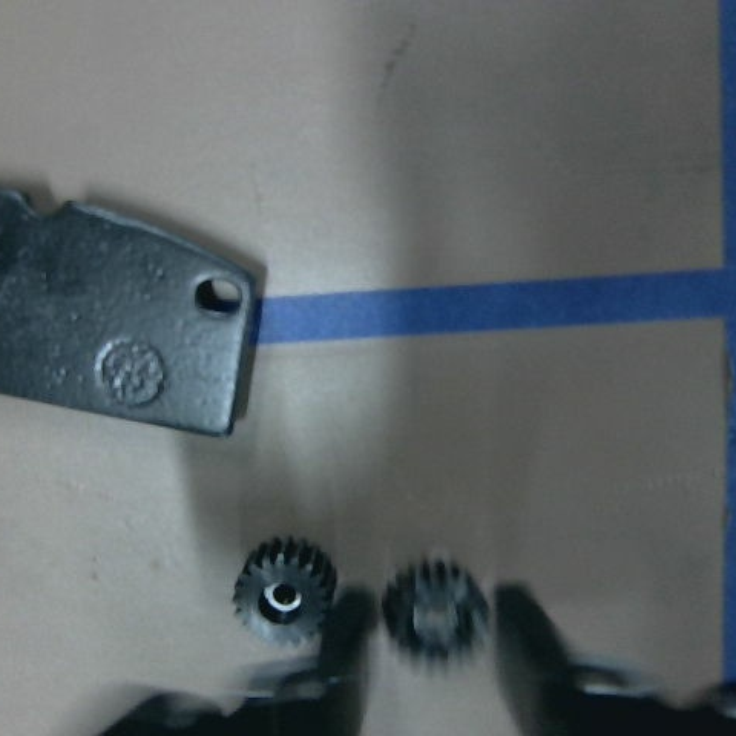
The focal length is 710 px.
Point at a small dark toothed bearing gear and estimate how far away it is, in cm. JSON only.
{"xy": [287, 581], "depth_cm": 15.6}
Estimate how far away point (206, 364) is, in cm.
14.6
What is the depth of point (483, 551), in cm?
16.2
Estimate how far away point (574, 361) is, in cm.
15.4
